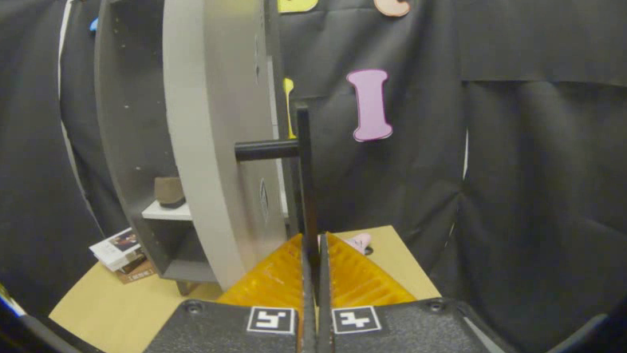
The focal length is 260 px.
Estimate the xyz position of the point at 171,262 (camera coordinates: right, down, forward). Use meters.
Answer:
(-0.141, 0.105, 0.225)

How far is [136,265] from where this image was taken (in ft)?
0.81

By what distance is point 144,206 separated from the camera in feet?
0.65

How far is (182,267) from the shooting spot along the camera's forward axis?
0.22m

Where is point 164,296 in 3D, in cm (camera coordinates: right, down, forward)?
(-16.2, 16.1, 22.7)

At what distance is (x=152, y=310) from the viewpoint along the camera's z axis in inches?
7.97

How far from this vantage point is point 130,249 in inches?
9.51

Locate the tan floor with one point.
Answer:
[128,316]

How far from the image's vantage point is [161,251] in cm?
21.2

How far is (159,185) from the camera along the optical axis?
19.3cm

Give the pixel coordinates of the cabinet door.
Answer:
[216, 100]

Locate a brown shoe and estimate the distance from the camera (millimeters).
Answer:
[169, 191], 194 millimeters

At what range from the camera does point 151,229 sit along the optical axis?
0.667 feet

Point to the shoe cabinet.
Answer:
[128, 109]

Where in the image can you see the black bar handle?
(305, 180)
